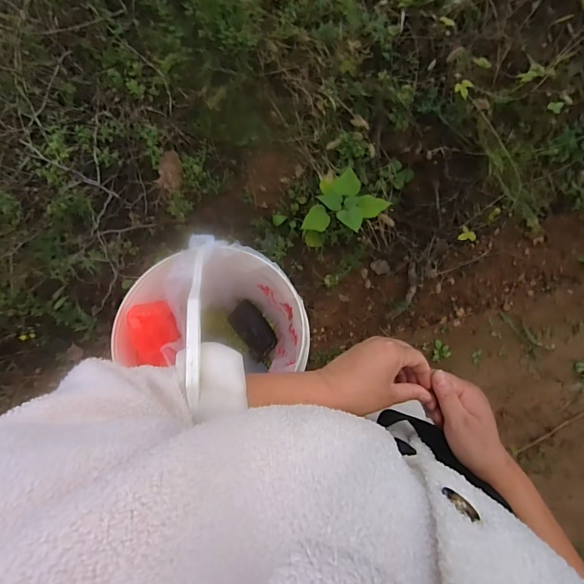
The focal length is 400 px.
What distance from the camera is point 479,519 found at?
0.790 feet

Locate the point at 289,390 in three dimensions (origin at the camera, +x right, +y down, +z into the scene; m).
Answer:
(-0.003, 0.092, 0.376)

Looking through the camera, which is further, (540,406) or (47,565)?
(540,406)

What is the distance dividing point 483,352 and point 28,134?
144.8 centimetres

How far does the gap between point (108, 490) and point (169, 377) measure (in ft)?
0.64

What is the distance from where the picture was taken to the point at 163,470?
188mm

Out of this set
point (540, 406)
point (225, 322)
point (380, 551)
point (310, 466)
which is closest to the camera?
point (380, 551)

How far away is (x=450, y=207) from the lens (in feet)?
4.05

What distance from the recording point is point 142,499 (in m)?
0.17

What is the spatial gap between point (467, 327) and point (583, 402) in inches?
16.58

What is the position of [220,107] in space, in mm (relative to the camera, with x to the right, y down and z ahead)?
(-200, -516, 1125)

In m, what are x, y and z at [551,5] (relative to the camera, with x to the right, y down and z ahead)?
(0.661, -0.729, 1.024)

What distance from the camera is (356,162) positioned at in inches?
38.75

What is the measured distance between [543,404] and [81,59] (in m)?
1.86

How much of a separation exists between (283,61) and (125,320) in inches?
34.64

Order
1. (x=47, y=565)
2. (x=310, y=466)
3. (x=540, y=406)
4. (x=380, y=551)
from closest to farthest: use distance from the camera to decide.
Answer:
1. (x=47, y=565)
2. (x=380, y=551)
3. (x=310, y=466)
4. (x=540, y=406)

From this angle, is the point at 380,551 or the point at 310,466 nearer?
the point at 380,551

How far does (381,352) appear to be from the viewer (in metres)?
0.38

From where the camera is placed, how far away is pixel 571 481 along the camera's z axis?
4.171 ft

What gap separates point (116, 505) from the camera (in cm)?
16.7

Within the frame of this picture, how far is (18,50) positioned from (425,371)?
1.27 meters

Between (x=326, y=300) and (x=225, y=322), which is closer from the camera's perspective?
(x=225, y=322)

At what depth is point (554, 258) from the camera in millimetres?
1296
